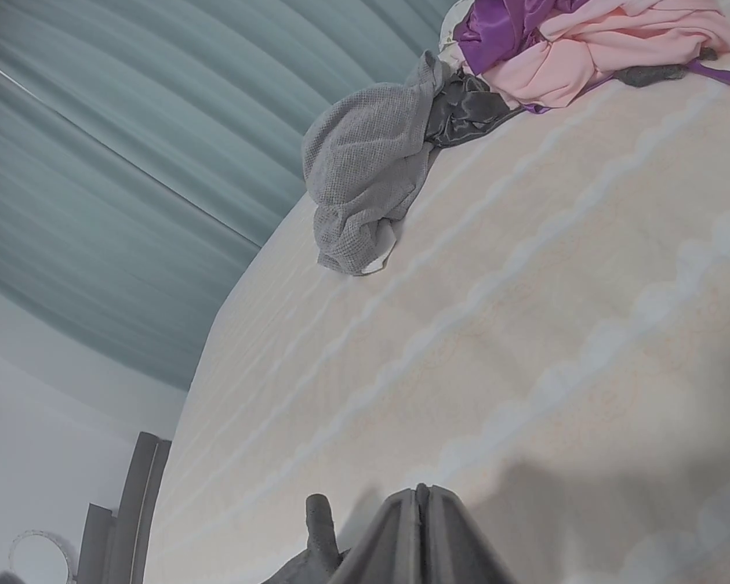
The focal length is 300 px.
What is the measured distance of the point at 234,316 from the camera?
91.5 cm

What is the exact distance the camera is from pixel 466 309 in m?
0.171

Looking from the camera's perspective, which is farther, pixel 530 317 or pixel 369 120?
pixel 369 120

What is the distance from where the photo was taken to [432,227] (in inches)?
10.00

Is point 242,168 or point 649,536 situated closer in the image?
point 649,536

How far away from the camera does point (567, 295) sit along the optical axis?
0.123 meters

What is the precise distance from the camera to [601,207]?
5.16 inches

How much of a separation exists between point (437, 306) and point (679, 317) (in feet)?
0.448

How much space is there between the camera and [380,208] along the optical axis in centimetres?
30.1

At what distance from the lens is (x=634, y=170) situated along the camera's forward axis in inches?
4.87

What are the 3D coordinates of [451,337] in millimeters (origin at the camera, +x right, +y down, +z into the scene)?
(50, 26, 168)

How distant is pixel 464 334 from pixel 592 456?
0.307ft

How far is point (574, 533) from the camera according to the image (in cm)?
6.7

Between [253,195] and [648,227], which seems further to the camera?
[253,195]

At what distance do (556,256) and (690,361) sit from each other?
8.6 centimetres

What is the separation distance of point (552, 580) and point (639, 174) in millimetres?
198

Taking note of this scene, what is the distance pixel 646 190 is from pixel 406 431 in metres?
0.186

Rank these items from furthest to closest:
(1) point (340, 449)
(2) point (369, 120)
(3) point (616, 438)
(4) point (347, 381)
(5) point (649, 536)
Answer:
(2) point (369, 120)
(4) point (347, 381)
(1) point (340, 449)
(3) point (616, 438)
(5) point (649, 536)

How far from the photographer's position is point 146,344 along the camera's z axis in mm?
1992

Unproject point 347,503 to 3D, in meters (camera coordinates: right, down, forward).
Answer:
(-0.015, 0.128, 0.158)

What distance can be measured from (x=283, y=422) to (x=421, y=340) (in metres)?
0.179

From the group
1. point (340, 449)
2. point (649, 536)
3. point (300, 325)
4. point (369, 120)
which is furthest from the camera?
point (300, 325)

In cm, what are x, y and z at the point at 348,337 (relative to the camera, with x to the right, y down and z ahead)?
(-1.4, 3.9, 26.2)
